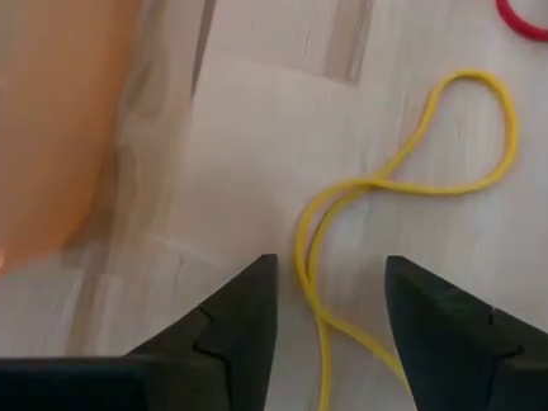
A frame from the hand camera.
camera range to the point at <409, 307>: 8.7 cm.
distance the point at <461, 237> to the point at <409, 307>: 3.7 cm.
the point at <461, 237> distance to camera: 11.2 cm.
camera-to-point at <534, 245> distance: 11.3 cm.
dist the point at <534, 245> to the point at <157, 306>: 10.5 cm.
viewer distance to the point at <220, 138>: 11.1 cm.
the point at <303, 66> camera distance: 11.3 cm.
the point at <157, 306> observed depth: 10.7 cm.
